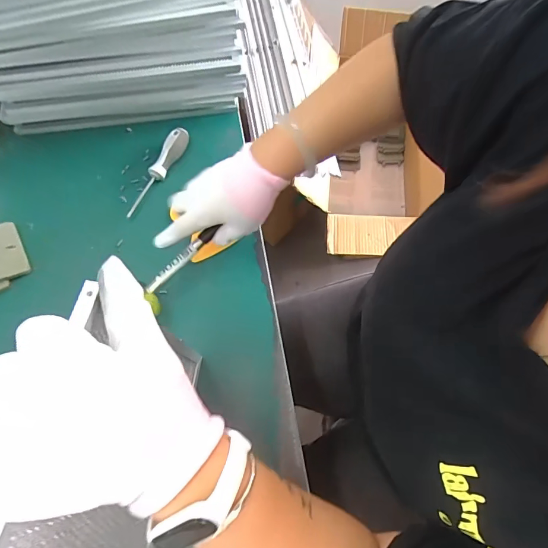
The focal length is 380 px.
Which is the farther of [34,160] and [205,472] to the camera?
[34,160]

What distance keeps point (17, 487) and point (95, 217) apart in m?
0.44

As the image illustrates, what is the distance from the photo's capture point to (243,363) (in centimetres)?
47.5

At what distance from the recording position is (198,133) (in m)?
0.63

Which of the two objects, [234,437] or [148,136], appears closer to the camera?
[234,437]

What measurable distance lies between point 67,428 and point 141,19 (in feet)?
1.53

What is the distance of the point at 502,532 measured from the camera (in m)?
0.20

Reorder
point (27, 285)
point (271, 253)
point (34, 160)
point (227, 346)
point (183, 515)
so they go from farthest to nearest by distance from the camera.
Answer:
point (271, 253)
point (34, 160)
point (27, 285)
point (227, 346)
point (183, 515)

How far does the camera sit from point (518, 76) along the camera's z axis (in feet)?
0.76

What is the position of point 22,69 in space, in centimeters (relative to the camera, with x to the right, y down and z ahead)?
(-30.2, -25.2, 53.3)

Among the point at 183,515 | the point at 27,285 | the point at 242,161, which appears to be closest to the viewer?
the point at 183,515

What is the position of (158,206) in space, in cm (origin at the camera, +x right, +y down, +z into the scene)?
(-15.9, -9.6, 58.3)

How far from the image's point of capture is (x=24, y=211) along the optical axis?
597 mm

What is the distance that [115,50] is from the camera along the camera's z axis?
1.698ft

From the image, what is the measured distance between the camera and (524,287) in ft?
0.70

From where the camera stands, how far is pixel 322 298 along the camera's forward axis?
2.185 ft

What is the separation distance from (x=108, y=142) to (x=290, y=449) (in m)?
0.53

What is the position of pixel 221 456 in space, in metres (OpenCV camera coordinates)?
(-0.031, 0.120, 0.251)

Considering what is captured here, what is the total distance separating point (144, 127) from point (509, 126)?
55.7 centimetres

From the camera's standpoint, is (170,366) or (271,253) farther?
(271,253)

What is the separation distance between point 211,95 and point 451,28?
375mm

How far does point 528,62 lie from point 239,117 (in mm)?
490

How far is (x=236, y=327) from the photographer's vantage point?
50.5cm
